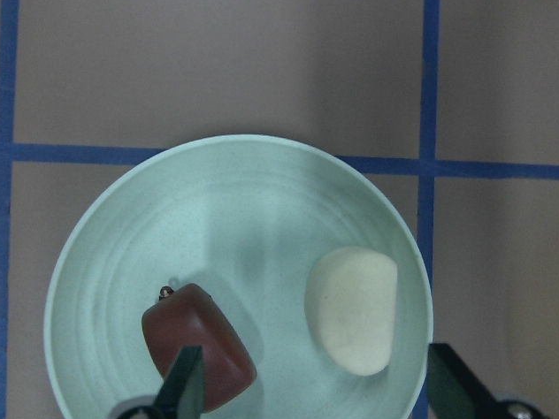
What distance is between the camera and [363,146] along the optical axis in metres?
0.24

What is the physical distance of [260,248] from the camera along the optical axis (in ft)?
0.77

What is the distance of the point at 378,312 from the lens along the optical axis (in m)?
0.21

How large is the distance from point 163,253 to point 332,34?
15.9 cm

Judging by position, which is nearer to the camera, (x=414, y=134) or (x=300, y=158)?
(x=300, y=158)

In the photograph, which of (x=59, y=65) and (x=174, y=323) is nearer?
(x=174, y=323)

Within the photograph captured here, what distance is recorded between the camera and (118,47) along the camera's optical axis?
22.9cm

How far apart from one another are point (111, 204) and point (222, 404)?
11.5cm

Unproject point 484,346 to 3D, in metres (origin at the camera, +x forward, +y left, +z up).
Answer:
(0.248, -0.125, -0.083)

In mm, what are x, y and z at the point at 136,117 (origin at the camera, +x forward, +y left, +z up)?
(230, 80, 52)

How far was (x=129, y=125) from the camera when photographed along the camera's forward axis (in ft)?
0.75

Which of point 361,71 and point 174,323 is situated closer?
point 174,323

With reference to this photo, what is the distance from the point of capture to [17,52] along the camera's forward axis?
224 millimetres

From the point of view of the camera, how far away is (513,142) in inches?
9.77

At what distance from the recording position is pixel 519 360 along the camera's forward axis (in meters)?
0.25

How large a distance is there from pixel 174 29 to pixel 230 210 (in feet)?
0.35

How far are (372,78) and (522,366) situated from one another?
0.20 m

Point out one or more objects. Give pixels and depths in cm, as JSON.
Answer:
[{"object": "brown bun", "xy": [195, 338], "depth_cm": 19.8}]
